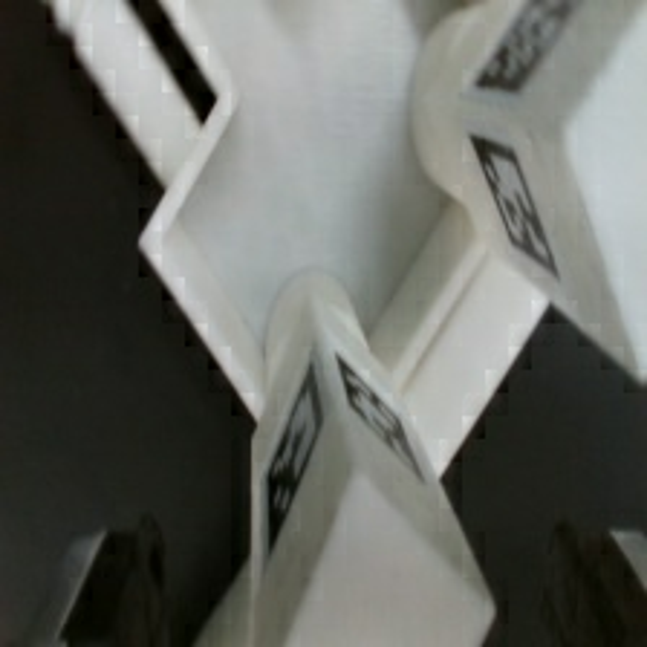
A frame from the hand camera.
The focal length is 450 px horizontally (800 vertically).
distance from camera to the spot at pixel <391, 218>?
About 158 mm.

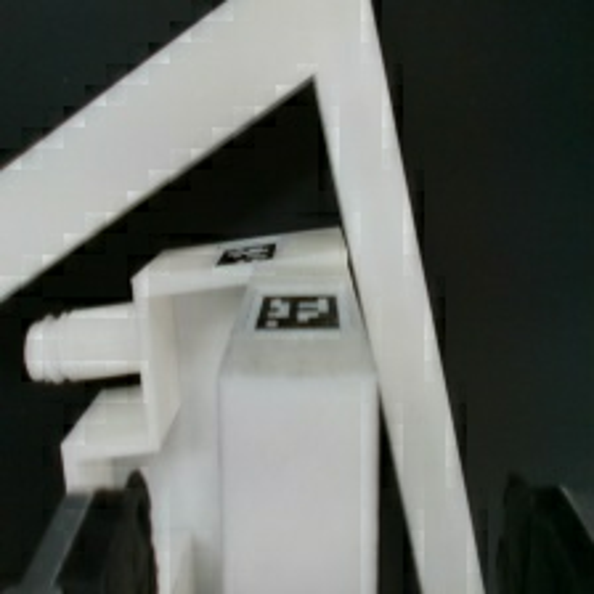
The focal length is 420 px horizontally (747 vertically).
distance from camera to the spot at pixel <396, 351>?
About 142 mm.

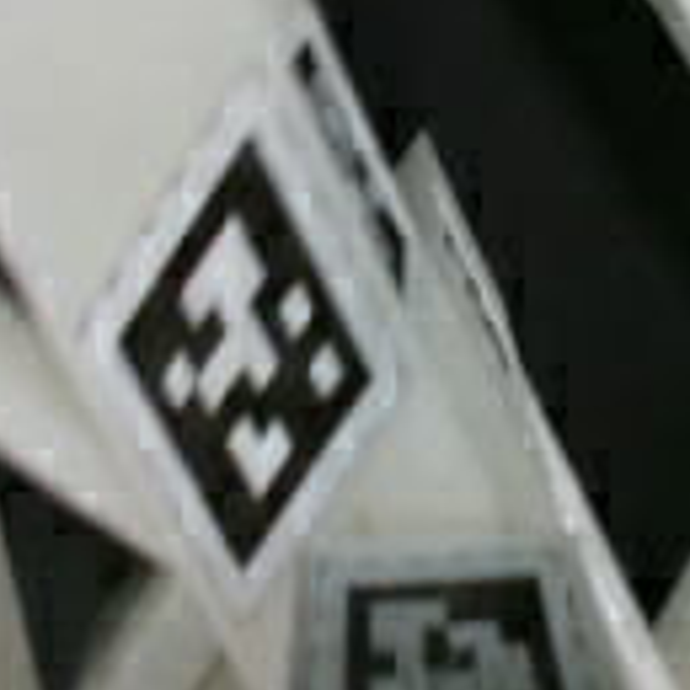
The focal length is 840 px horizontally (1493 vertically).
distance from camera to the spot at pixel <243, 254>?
About 90 mm.

